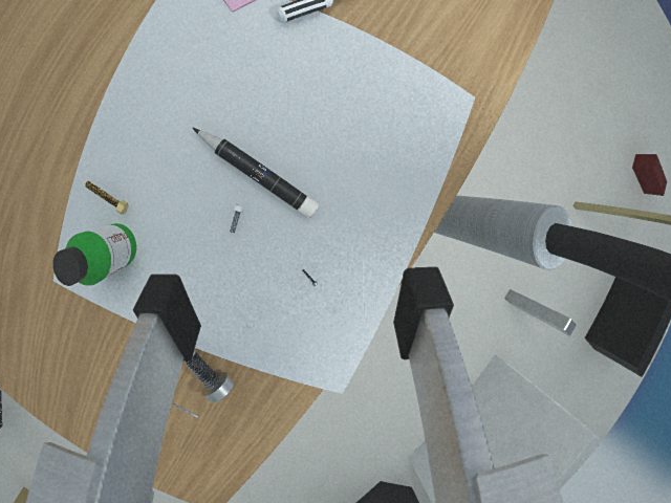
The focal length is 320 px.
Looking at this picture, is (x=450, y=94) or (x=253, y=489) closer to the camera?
(x=450, y=94)

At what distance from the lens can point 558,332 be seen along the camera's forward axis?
169.9 cm

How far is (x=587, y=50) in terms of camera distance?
136.4 centimetres

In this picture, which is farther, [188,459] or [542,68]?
[542,68]

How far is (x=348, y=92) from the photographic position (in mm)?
299

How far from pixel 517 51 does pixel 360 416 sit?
163.9 cm

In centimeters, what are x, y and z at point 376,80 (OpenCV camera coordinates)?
(4.5, -18.1, 30.1)

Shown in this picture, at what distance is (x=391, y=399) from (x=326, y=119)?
1547 mm

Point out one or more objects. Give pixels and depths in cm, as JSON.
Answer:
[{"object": "bottle", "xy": [94, 255], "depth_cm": 21.1}, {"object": "marker", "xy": [260, 174], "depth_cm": 28.4}, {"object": "bolt", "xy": [236, 217], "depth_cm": 29.7}]

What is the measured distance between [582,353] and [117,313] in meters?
2.72

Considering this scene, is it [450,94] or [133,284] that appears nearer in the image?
[133,284]

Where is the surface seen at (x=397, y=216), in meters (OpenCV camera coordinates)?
(0.067, -0.037, 0.335)

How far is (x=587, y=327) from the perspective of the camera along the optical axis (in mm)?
1776

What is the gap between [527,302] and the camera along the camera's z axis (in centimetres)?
136.4

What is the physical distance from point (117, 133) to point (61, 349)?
28.3 centimetres

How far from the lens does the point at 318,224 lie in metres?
0.32

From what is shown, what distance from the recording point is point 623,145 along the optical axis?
5.107ft

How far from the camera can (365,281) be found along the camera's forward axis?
34.2 cm
